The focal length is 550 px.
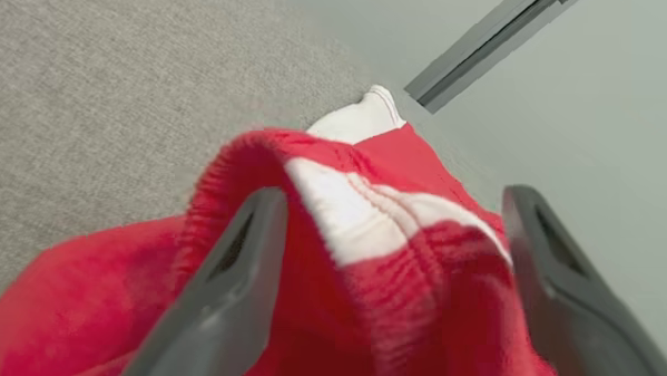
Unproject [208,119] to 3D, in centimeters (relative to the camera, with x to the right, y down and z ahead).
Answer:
(-4.7, -2.6, 21.8)

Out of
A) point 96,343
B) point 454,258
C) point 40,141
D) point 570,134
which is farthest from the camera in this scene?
point 570,134

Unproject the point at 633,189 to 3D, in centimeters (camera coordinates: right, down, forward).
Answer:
(46.4, 0.3, 79.5)

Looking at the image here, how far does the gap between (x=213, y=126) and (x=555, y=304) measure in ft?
0.549

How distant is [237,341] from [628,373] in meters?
0.053

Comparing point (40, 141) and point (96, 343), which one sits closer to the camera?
point (96, 343)

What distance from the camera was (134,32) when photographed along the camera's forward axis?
0.220 metres

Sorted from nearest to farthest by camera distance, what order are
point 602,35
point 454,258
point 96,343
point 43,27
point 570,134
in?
point 454,258 < point 96,343 < point 43,27 < point 602,35 < point 570,134

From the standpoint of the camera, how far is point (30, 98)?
172 millimetres

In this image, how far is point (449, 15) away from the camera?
25.62 inches

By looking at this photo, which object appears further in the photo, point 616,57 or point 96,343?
point 616,57

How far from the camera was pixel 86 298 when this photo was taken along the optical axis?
5.16 inches

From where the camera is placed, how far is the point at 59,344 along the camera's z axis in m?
0.123

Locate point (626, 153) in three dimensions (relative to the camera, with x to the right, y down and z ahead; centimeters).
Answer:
(43.1, -5.0, 75.5)

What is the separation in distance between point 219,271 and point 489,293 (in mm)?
51

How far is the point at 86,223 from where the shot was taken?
16.1 centimetres

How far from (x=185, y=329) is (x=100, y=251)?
74 millimetres

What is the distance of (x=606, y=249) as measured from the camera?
34.46 inches

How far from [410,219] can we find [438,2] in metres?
0.594

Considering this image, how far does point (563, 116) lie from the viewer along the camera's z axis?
734 mm

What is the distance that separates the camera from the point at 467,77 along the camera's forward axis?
718mm

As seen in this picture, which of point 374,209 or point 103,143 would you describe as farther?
point 103,143

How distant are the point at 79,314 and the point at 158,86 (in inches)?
4.18
